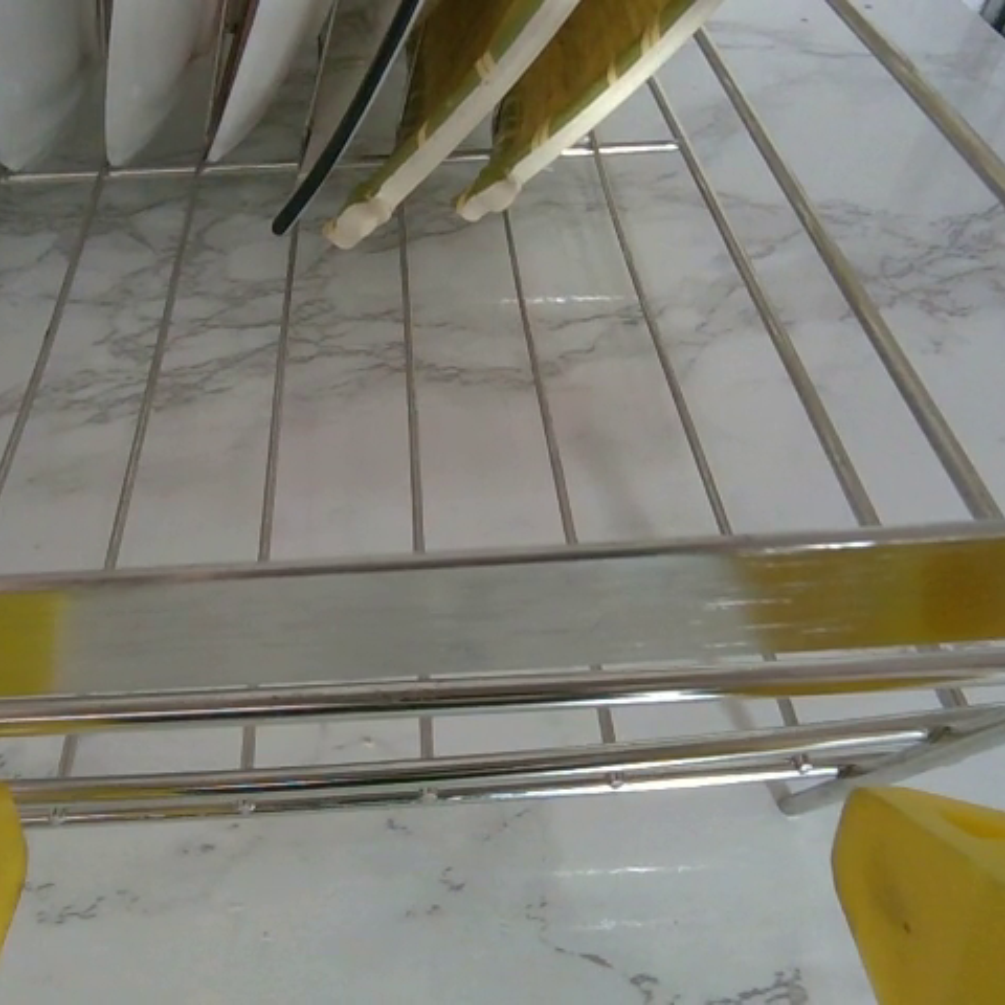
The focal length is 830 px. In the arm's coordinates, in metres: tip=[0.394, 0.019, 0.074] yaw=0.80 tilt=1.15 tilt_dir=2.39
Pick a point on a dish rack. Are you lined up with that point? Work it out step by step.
Dish rack: at (457, 643)
Spot straight below the gripper: (439, 955)
Gap right in the picture ≈ 0.004 m
Gap up in the picture ≈ 0.009 m
Picture right, in the arm's axes = (cos(yaw), sin(yaw)) = (cos(0.80), sin(0.80)) = (0.697, 0.717)
Picture up, in the arm's axes = (-sin(yaw), cos(yaw)) = (-0.717, 0.697)
Move = gap right × picture right + gap up × picture up = 0.004 × (0.697, 0.717) + 0.009 × (-0.717, 0.697) = (-0.004, 0.009) m
Goal = tip + move = (0.394, 0.019) + (-0.004, 0.009) = (0.390, 0.028) m
Length of the move = √((-0.004)² + 0.009²) = 0.010 m
Lined up (within 0.02 m)? 0.010 < 0.02, so yes
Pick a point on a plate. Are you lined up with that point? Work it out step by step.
Plate: at (160, 36)
Spot straight below the gripper: (439, 955)
Gap right in the picture ≈ -0.073 m
Gap up in the picture ≈ 0.203 m
Picture right, in the arm's axes = (cos(yaw), sin(yaw)) = (cos(0.80), sin(0.80)) = (0.697, 0.717)
Picture up, in the arm's axes = (-sin(yaw), cos(yaw)) = (-0.717, 0.697)
Move = gap right × picture right + gap up × picture up = -0.073 × (0.697, 0.717) + 0.203 × (-0.717, 0.697) = (-0.196, 0.089) m
Goal = tip + move = (0.394, 0.019) + (-0.196, 0.089) = (0.198, 0.108) m
Length of the move = √((-0.196)² + 0.089²) = 0.215 m
Lined up (within 0.02 m)? 0.215 ≥ 0.02, so no
